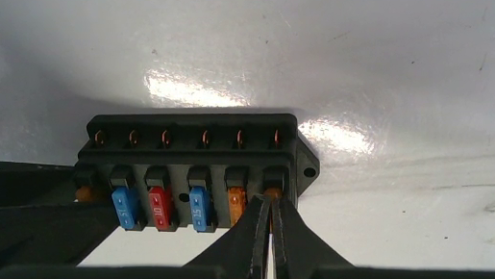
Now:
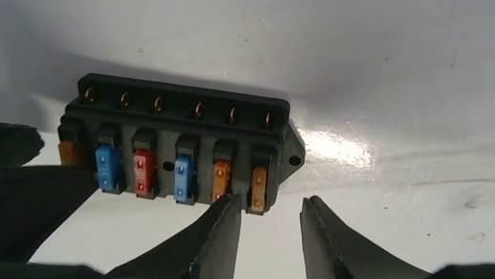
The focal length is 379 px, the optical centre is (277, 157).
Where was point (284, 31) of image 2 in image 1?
[306, 33]
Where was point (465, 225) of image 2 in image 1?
[484, 228]
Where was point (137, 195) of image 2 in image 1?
moved
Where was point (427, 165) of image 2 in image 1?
[448, 170]
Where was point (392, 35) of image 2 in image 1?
[420, 38]
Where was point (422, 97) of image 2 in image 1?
[447, 102]
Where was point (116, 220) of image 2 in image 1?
hidden
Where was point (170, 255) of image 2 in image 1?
on the gripper
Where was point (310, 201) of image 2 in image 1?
on the gripper
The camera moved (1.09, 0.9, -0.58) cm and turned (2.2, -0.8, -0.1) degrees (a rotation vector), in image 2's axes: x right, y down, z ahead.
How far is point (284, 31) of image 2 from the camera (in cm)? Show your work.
Same point in image 1: (306, 33)
Lens distortion: small
Without the rotation = (306, 33) rotated by (-2.2, 0.8, 0.1) degrees = (311, 49)
Disparity in x = 311 − 284 = 27 px
Pixels from centre = 311 − 277 = 34 px
Depth = (focal length × move right − pixels from centre × move ahead) / disparity = (379 × 1.09 − 34 × (-0.58)) / 27 = (413.11 − (-19.72)) / 27 = 432.83 / 27 = 16.0 cm
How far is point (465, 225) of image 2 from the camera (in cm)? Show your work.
Same point in image 1: (484, 228)
Lens distortion: small
Without the rotation = (484, 228) rotated by (-2.2, 0.8, 0.1) degrees = (492, 244)
Disparity in x = 492 − 465 = 27 px
Pixels from centre = 492 − 277 = 215 px
Depth = (focal length × move right − pixels from centre × move ahead) / disparity = (379 × 1.09 − 215 × (-0.58)) / 27 = (413.11 − (-124.7)) / 27 = 537.81 / 27 = 19.9 cm
